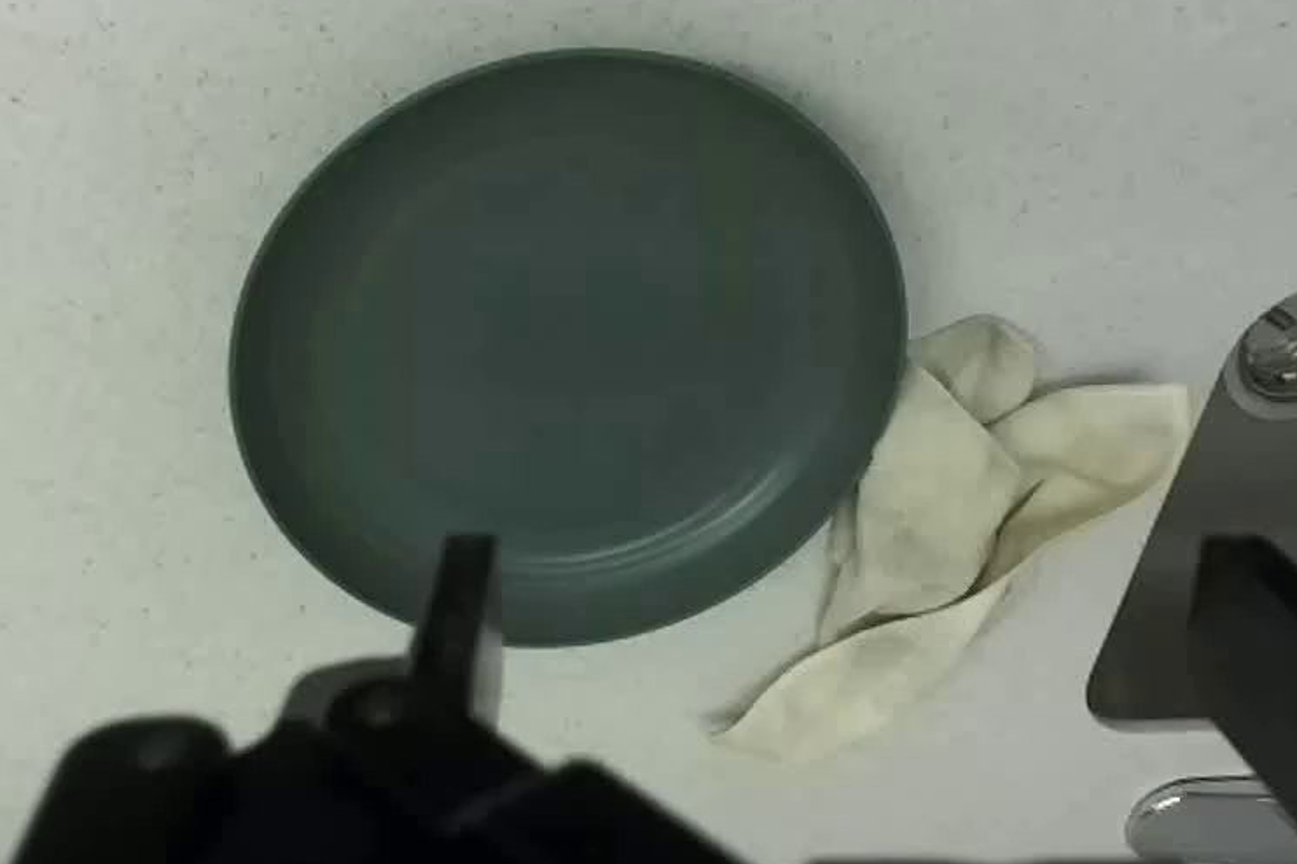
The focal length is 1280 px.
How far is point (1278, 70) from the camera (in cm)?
49.1
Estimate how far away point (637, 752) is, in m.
0.63
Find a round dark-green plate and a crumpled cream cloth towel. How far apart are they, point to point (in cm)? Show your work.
Round dark-green plate: at (568, 347), depth ≈ 49.8 cm
Crumpled cream cloth towel: at (934, 516), depth ≈ 51.5 cm
Offset in the image plane ≈ 16.1 cm
Depth offset = 51.5 − 49.8 = 1.7 cm
Total distance = √(offset in the image plane² + depth offset²) = √(16.1² + 1.7²) = 16.2 cm
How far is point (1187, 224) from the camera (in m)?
0.52
